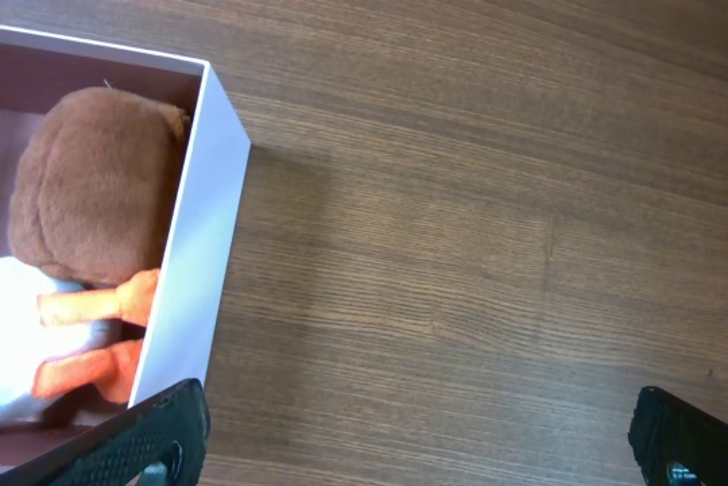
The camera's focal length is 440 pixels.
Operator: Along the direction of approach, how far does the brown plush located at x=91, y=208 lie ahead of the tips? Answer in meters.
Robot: roughly 0.116 meters
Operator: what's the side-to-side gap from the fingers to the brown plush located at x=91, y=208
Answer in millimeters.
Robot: left 157 millimeters
